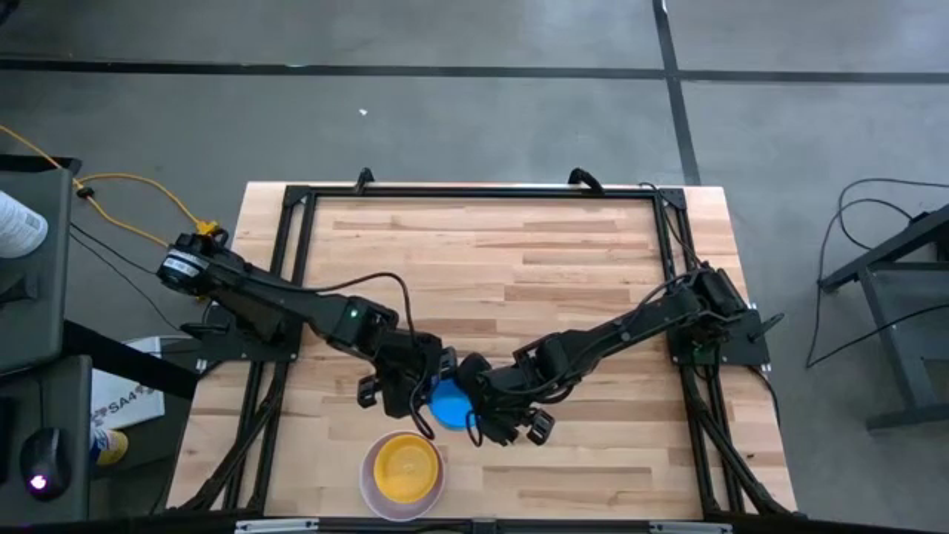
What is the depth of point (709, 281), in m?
0.69
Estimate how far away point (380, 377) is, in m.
0.75
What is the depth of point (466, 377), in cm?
77.5
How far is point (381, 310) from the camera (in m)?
0.69
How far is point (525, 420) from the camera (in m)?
0.80
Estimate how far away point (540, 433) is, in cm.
77.7
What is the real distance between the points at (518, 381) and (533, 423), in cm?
15.5
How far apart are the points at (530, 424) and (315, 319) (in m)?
0.38
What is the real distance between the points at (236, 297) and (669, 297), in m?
0.69
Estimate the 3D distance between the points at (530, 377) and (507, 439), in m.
0.13
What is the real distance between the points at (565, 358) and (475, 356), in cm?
19.7
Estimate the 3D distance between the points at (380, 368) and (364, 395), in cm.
8.4
